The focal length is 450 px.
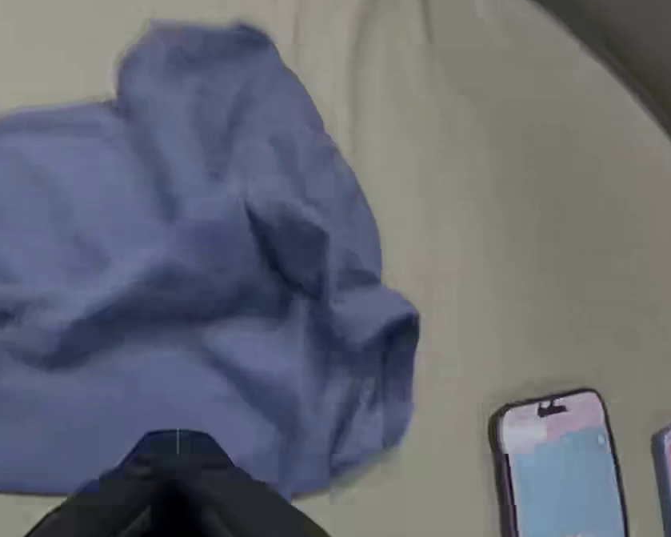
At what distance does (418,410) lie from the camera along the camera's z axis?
0.813ft

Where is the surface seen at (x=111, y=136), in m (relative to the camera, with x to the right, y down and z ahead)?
(-0.181, -0.112, 0.334)

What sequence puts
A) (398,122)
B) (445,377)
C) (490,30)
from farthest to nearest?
1. (490,30)
2. (398,122)
3. (445,377)

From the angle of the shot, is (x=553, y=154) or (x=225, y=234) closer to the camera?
(x=225, y=234)

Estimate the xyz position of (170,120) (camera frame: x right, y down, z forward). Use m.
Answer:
(-0.127, -0.120, 0.336)

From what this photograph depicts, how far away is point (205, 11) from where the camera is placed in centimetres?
49.7

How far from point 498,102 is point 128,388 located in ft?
1.365

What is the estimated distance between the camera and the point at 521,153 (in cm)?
39.0

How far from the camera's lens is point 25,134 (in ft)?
1.069

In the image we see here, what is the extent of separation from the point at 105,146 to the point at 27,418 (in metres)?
0.227

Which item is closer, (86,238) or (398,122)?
(86,238)

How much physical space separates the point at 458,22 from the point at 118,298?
0.530m

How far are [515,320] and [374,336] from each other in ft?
0.346

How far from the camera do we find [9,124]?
1.093 ft

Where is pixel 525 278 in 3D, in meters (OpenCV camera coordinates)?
(0.135, 0.007, 0.311)

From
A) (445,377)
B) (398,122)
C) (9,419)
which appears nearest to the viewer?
(9,419)

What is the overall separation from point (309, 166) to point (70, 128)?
0.702 ft

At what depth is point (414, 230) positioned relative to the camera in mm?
322

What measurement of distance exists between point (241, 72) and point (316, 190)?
16.0 cm

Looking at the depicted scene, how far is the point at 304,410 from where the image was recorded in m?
0.231

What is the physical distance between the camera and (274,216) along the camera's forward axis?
0.910 feet

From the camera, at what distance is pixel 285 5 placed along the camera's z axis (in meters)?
0.516

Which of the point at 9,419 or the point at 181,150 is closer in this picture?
the point at 9,419
